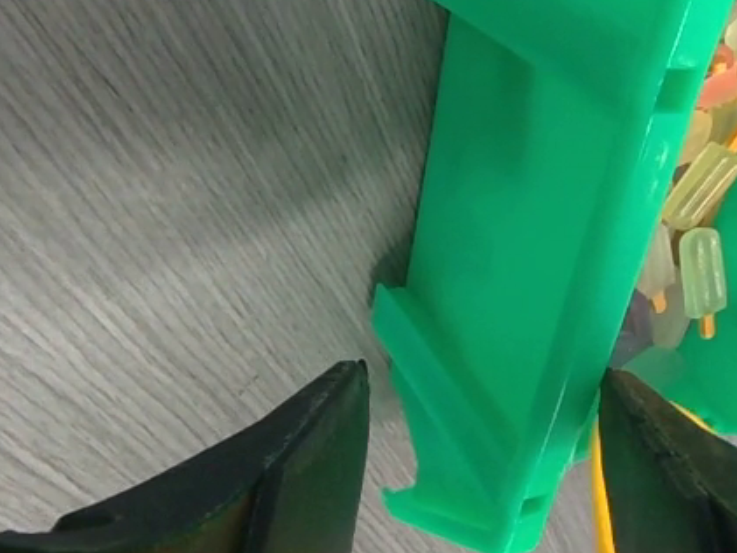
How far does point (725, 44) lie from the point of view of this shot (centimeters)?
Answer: Around 16.4 cm.
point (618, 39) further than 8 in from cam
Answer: No.
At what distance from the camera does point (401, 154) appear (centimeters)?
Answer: 18.7 cm from the camera.
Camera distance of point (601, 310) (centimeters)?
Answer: Somewhere near 12.5 cm.
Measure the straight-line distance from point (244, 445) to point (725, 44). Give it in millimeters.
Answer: Roughly 139 mm.
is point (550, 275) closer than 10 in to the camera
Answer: Yes.
